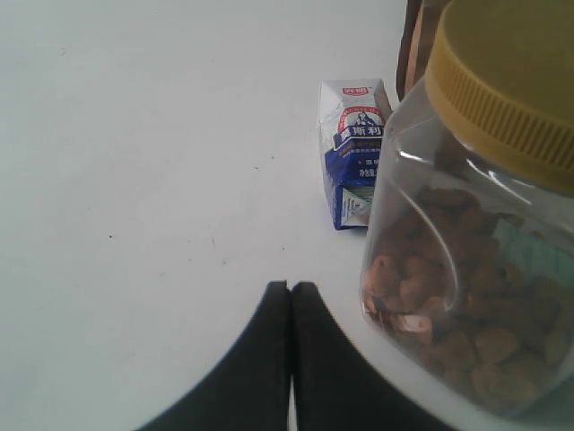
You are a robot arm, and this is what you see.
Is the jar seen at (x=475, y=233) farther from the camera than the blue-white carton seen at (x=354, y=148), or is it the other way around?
blue-white carton

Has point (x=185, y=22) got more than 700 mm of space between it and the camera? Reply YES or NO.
NO.

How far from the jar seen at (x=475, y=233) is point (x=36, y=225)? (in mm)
267

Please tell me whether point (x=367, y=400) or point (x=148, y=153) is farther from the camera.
point (x=148, y=153)

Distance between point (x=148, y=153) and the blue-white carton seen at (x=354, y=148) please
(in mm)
164

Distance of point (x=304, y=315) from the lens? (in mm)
95

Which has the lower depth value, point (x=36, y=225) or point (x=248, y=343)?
point (x=248, y=343)

